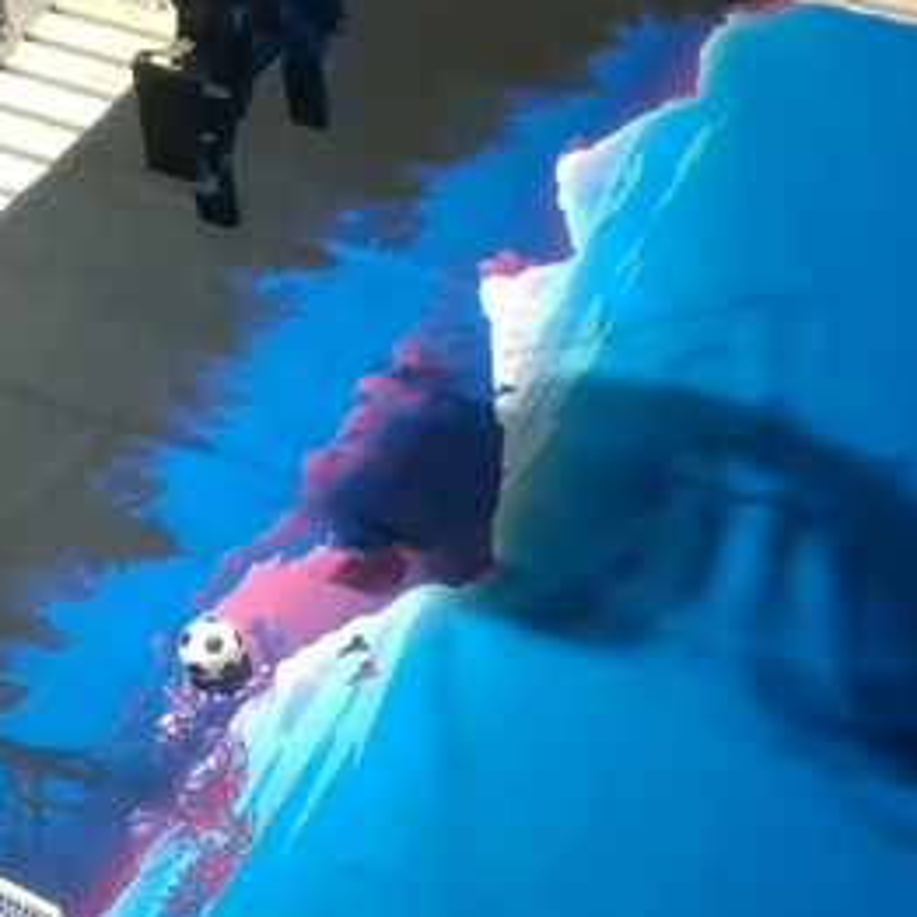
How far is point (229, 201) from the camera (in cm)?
79.0
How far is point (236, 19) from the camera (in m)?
0.74
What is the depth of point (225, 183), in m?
0.78
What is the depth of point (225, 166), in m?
0.78
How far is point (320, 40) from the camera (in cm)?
81.6
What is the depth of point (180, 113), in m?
0.73
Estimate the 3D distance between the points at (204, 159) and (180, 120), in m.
0.03
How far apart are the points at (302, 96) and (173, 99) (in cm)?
13.3
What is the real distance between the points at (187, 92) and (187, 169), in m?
0.04
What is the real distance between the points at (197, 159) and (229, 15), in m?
0.07
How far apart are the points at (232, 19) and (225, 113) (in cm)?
4.3
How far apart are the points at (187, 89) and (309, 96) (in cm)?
12.9
